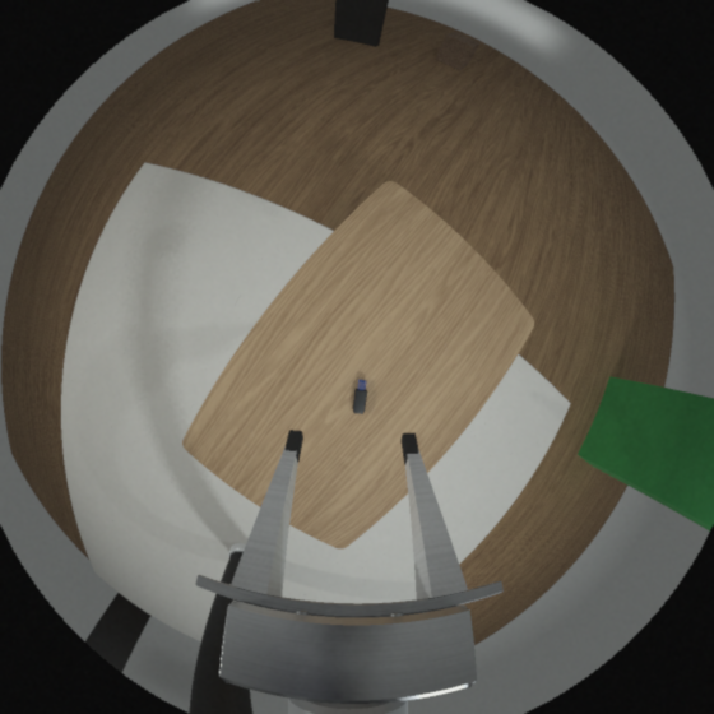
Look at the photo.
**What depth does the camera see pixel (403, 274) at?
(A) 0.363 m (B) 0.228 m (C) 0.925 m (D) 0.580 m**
(A)

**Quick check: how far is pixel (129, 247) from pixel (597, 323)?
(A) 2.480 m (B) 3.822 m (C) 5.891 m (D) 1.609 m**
(A)

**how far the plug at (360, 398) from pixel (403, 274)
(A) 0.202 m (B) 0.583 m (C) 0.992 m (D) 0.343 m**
(A)

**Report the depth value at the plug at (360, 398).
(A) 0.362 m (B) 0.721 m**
(A)

